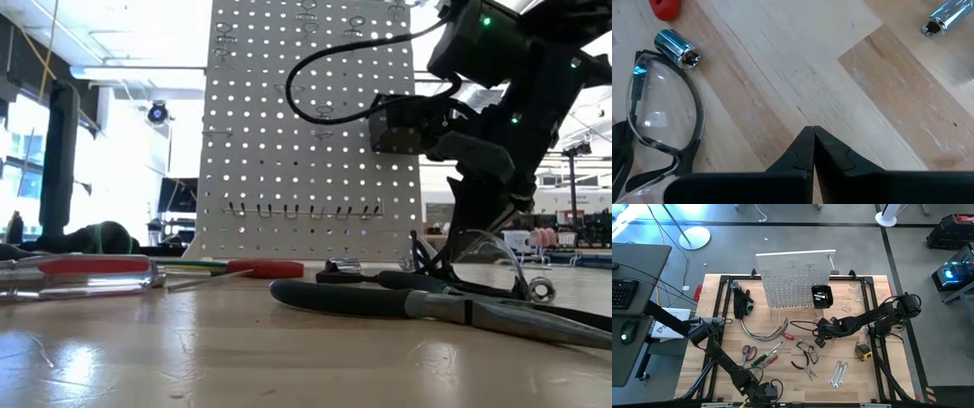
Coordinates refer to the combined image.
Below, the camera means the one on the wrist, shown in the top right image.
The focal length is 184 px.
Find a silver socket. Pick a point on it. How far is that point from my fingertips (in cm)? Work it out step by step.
Where the fingertips would meet: pixel (813, 133), depth: about 10.9 cm
Silver socket: pixel (676, 48), depth: about 12.8 cm
Ahead = object depth - fingertip depth = 12.8 - 10.9 = 1.9 cm
Right of the fingertips: about -9.5 cm
Down from the fingertips: about -5.7 cm
Total distance = sqrt(ahead^2 + right^2 + down^2) = sqrt(1.9^2 + (-9.5)^2 + (-5.7)^2) = 11.2 cm
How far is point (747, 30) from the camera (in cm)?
14.3
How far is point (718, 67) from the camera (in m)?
0.141
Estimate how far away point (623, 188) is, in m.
0.134
